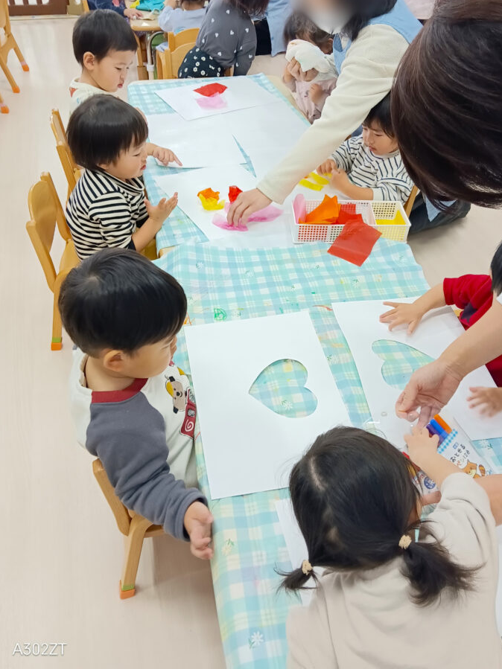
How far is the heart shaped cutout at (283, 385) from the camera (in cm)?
102.1
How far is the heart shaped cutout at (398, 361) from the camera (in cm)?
111.2
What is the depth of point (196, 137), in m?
1.772
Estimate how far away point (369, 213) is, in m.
1.448
